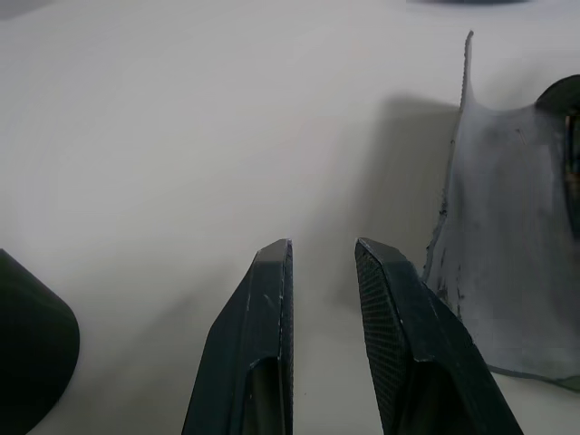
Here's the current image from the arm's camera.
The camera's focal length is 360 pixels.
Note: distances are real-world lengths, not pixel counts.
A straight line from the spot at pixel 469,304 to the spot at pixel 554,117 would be 5 in long.
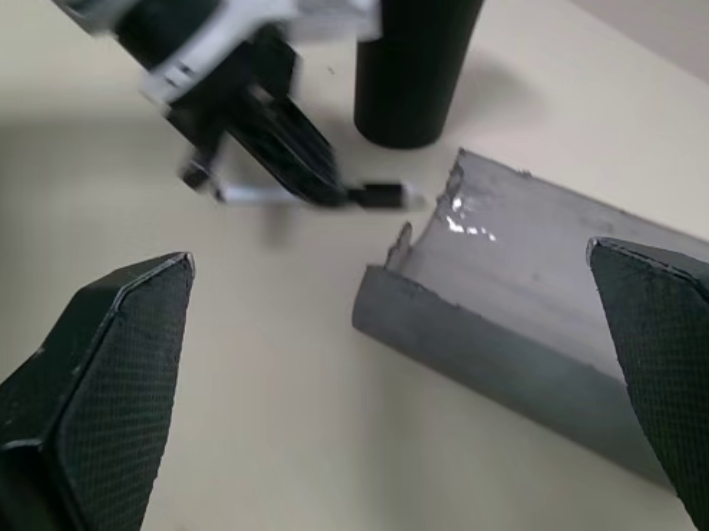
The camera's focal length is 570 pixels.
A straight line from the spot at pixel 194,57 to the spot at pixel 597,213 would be 9 in long.
